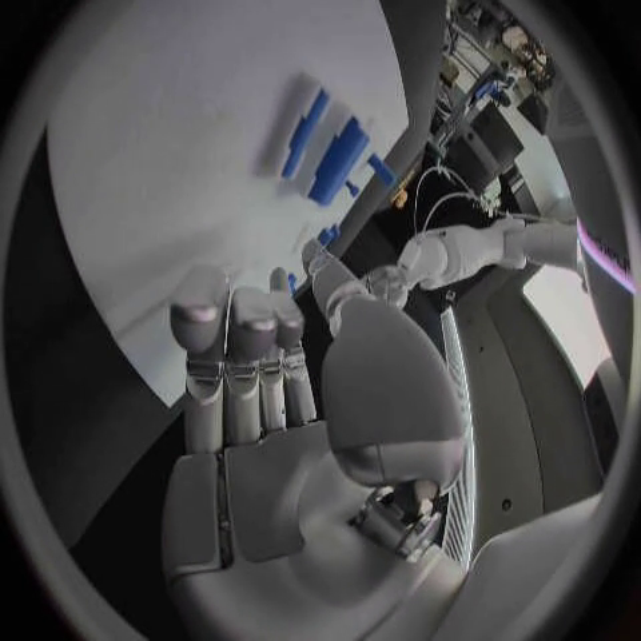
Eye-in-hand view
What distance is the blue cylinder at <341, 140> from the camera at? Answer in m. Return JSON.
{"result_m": 0.105}
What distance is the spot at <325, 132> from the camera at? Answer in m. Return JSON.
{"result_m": 0.113}
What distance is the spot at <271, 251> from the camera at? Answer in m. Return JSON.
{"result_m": 0.197}
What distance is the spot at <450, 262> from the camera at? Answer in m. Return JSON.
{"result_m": 0.373}
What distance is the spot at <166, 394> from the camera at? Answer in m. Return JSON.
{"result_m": 0.184}
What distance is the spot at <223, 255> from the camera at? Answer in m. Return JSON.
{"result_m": 0.128}
